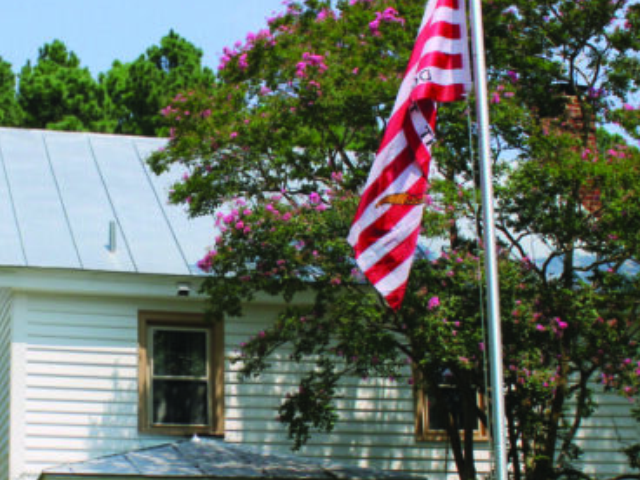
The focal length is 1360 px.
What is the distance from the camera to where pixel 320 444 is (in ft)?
55.7

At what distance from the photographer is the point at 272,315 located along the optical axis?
1711 centimetres

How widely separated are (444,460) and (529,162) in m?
4.66

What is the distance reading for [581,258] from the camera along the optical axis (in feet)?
63.4

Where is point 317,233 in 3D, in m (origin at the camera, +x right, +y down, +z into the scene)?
(-0.04, -0.06, 14.20)

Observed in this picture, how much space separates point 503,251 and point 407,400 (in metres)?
3.17

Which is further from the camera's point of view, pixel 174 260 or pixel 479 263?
pixel 174 260

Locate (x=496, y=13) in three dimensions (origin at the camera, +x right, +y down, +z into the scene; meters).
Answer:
(1.90, -2.47, 15.71)

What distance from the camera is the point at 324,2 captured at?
15832mm

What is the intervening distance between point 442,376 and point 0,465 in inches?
219

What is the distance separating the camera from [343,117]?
580 inches

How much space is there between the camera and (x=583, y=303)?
14403 millimetres

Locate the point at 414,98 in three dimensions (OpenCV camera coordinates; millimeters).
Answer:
(605, -921, 9271)

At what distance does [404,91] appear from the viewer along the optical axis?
9363mm

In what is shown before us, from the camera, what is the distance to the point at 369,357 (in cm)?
1464

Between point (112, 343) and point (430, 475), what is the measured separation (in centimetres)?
438

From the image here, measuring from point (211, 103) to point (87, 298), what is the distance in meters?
2.92

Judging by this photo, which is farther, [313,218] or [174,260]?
[174,260]

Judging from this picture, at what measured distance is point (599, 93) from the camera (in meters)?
16.1

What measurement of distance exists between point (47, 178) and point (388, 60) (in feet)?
19.0
